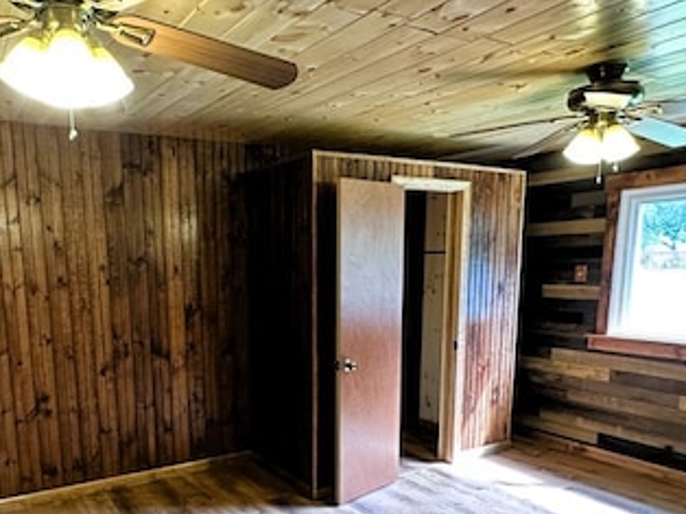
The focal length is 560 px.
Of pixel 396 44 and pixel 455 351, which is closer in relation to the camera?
pixel 396 44

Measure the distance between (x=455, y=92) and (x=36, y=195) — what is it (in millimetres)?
2513

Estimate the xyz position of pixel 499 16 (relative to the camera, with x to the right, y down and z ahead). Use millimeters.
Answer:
(511, -798, 2249)

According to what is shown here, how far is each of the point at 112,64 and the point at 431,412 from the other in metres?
4.47

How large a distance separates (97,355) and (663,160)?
4.02m

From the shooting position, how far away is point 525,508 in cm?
351

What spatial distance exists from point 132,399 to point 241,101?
2097 millimetres

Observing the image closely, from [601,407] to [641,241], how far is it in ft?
4.08

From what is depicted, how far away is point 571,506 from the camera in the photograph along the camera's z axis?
11.7 feet

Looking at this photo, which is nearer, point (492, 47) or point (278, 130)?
point (492, 47)

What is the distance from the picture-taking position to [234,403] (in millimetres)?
4189

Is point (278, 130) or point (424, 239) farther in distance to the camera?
point (424, 239)

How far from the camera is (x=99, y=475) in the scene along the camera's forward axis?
3.54 metres

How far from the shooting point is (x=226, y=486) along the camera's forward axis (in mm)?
3675

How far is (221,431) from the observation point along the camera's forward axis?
13.5 ft

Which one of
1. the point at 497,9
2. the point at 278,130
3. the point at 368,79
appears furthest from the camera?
the point at 278,130

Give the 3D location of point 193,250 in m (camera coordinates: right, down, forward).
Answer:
(-1.10, -0.03, 4.04)

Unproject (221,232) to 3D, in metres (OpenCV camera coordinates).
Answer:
(-0.92, -0.15, 4.17)

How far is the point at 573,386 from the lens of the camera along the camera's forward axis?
469cm

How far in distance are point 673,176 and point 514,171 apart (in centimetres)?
102

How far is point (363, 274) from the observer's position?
363cm

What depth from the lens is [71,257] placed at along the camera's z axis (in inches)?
138

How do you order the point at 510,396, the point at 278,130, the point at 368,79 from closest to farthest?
the point at 368,79
the point at 278,130
the point at 510,396
